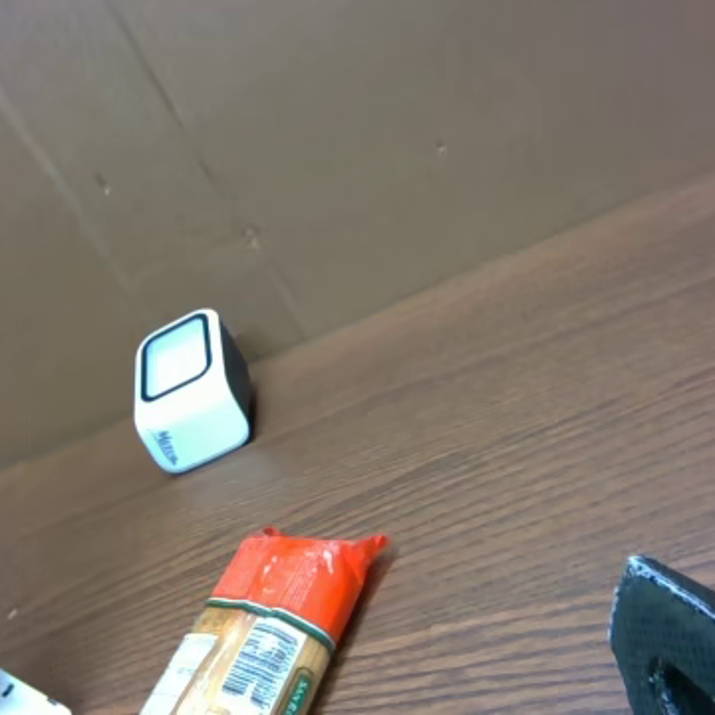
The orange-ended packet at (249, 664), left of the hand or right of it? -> left
